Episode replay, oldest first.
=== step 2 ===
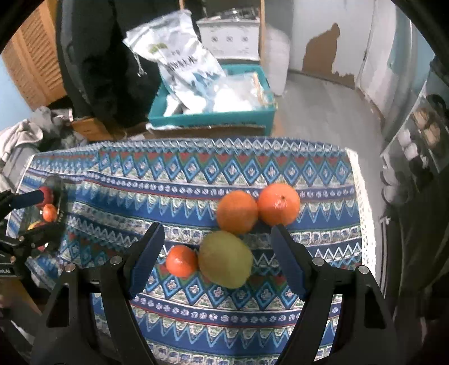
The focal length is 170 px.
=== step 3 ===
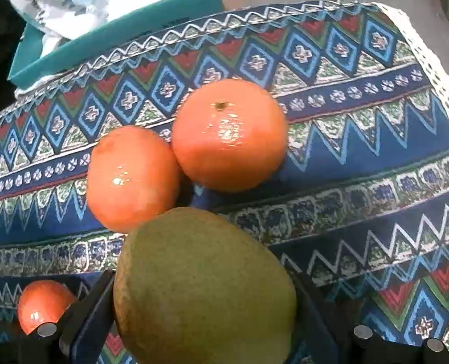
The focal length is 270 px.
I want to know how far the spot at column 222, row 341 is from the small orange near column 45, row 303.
0.124 meters.
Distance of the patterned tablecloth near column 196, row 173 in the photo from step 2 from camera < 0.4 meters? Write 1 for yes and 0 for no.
1
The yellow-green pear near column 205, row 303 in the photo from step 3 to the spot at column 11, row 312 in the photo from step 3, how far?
0.214 meters.
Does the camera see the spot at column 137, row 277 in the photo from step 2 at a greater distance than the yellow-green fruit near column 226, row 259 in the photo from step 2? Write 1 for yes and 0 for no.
0
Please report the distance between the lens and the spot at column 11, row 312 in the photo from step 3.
0.166 meters.
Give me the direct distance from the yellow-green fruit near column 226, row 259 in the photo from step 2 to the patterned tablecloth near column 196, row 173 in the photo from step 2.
0.167 meters.
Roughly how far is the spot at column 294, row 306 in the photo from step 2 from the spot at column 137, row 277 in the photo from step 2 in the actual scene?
0.242 meters.
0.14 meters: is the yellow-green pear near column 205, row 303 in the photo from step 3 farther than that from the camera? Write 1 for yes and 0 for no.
0
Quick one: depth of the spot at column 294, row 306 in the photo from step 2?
0.189 meters.
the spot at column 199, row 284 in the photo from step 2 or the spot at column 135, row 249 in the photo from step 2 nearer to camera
The spot at column 135, row 249 in the photo from step 2.
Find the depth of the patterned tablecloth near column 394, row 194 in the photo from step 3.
0.146 meters.
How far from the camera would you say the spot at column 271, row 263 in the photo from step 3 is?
0.093 meters.
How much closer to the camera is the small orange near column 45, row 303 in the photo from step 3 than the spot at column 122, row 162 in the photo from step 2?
0.206 meters.
